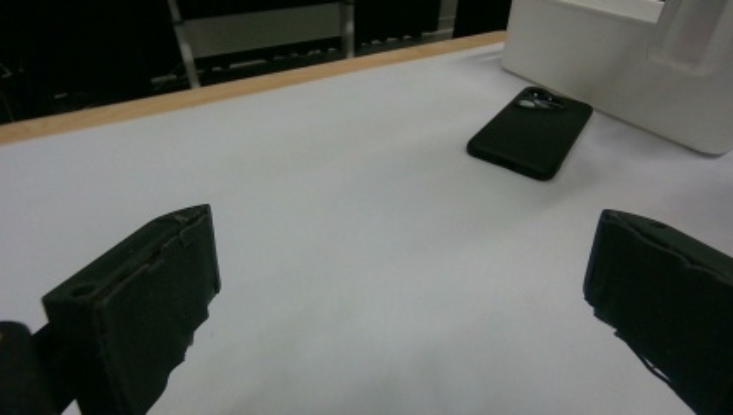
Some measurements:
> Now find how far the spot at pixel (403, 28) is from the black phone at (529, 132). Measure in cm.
Estimated: 236.1 cm.
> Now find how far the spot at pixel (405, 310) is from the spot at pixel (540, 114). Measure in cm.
Estimated: 27.1 cm.
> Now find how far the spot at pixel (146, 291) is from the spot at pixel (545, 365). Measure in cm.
Estimated: 18.7 cm.
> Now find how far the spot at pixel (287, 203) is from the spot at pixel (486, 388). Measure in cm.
Estimated: 17.5 cm.
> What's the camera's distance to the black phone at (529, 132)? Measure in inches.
Its depth is about 13.6 in.
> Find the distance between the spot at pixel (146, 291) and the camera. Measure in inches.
Its depth is about 2.5 in.
